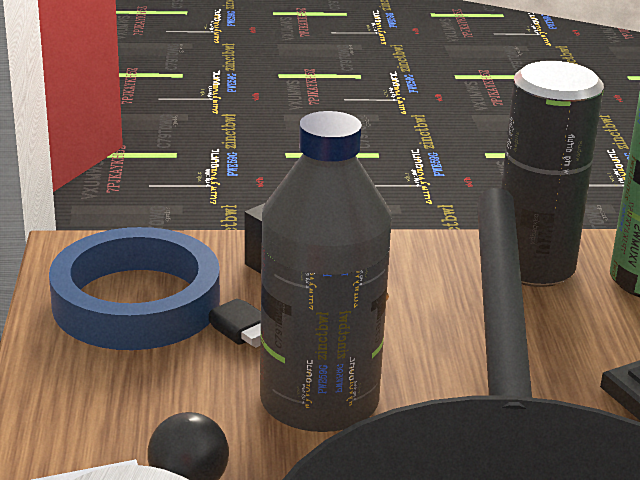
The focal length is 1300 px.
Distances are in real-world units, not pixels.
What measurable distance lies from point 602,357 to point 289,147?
1749 millimetres

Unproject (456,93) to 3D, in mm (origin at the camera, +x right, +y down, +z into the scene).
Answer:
(286, -307, 2718)

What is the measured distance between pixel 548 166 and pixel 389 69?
2075 millimetres

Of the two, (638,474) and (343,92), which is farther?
(343,92)

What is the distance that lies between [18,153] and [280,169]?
0.73 m

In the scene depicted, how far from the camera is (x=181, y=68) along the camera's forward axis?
2.79 m

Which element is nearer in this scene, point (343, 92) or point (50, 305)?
point (50, 305)

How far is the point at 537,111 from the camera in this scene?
75.7cm

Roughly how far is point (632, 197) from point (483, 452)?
0.733 feet

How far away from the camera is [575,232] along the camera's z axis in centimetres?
80.2

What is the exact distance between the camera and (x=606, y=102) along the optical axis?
270.3 cm

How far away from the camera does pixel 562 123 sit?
2.481 feet

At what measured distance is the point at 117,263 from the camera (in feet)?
2.67

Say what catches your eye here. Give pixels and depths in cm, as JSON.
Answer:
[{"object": "plug", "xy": [237, 322], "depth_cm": 75.2}, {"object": "ball", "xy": [189, 447], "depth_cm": 61.6}]

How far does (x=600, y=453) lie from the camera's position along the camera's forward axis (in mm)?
631

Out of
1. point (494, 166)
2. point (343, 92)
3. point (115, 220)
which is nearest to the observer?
point (115, 220)

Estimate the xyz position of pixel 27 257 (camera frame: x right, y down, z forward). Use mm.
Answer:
(-187, 11, 828)

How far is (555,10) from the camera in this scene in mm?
3133
